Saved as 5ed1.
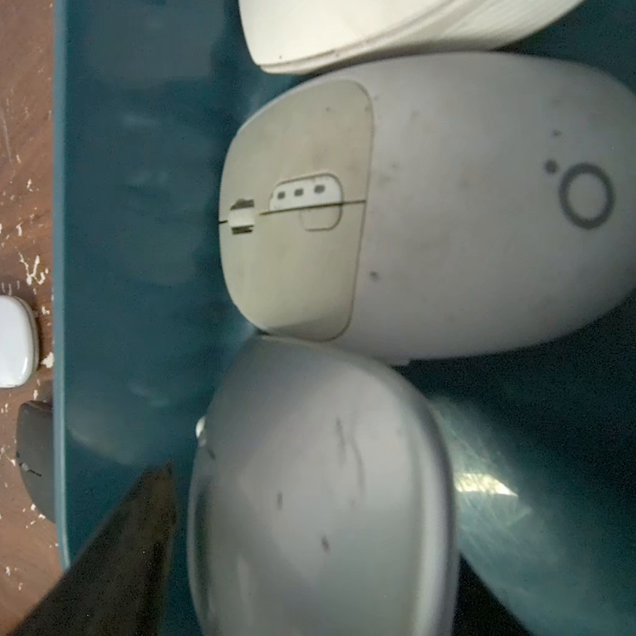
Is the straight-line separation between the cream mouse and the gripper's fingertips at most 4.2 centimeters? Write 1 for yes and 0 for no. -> 0
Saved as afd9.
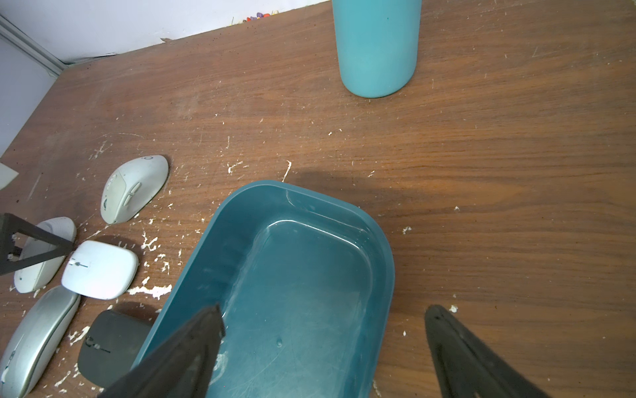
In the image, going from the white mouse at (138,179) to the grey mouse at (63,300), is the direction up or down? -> Down
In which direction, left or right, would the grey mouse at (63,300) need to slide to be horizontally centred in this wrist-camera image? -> Right
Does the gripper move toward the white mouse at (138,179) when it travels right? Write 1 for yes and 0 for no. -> 0
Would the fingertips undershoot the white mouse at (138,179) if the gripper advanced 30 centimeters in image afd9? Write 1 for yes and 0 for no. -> 0
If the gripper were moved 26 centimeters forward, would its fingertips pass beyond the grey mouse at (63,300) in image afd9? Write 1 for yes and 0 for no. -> 1
